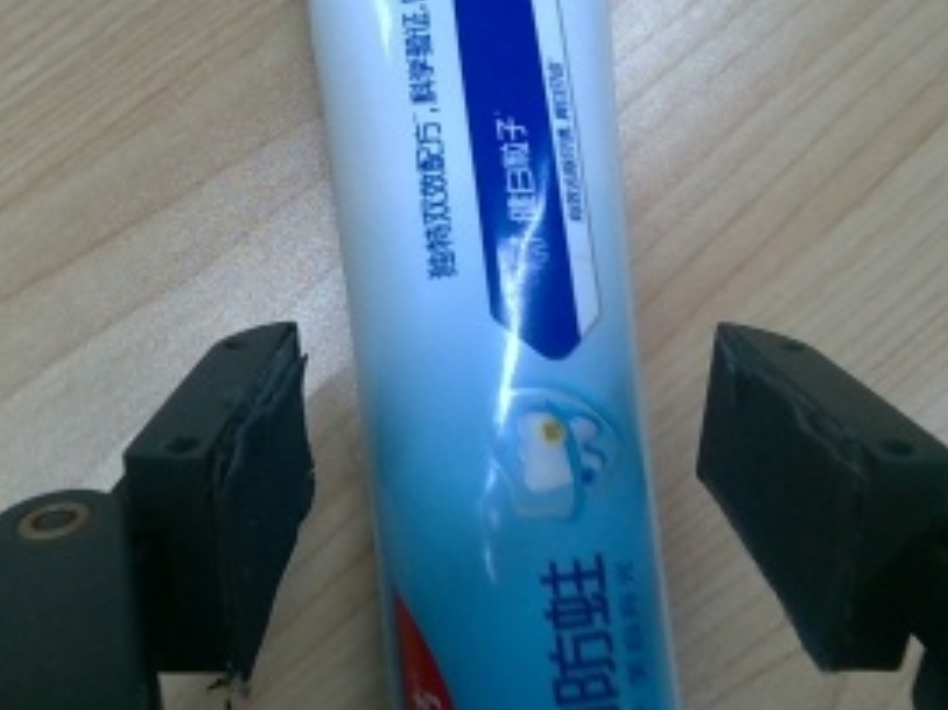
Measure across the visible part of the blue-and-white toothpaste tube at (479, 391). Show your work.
Physical size ≈ 3.5 cm
Edges: (362, 403), (633, 376)
Size in pixels = √((633 - 362)² + (403 - 376)²) = 272 px
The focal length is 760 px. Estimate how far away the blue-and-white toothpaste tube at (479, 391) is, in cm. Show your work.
Depth = focal length × physical size / size in pixels = 760 × 3.5 / 272 = 9.8 cm
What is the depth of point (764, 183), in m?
0.131
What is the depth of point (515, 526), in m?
0.090
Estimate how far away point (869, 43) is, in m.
0.135
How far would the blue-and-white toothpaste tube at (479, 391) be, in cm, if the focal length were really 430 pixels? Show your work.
Depth = focal length × physical size / size in pixels = 430 × 3.5 / 272 = 5.5 cm
